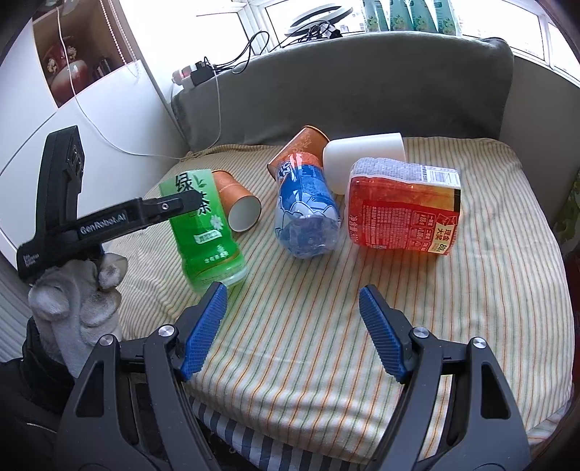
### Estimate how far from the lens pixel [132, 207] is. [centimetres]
11.2 cm

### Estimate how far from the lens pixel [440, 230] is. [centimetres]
14.2 cm

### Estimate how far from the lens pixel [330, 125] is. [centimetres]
41.7 cm

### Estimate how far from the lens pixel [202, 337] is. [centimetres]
7.7 cm

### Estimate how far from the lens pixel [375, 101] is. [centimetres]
34.2 cm

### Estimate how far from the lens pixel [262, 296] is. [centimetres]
21.4 cm

